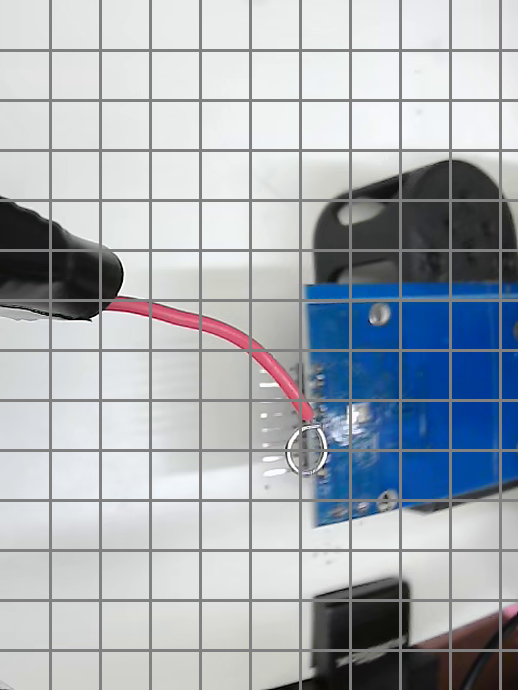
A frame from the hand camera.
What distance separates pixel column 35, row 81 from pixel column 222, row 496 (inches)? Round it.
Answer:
It's about 8 inches.
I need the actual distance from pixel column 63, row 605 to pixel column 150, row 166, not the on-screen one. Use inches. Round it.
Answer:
Approximately 8 inches.
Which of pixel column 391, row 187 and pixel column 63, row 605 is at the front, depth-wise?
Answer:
Pixel column 63, row 605 sits closer.
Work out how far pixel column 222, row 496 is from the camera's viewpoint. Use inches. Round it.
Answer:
13 inches.
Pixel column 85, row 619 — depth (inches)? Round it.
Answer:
11 inches.
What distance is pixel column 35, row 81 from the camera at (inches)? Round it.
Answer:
I'd say 11 inches.
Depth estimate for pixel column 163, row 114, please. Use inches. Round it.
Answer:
Pixel column 163, row 114 sits about 12 inches away.
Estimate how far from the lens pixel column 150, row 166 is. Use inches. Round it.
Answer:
Somewhere near 12 inches.
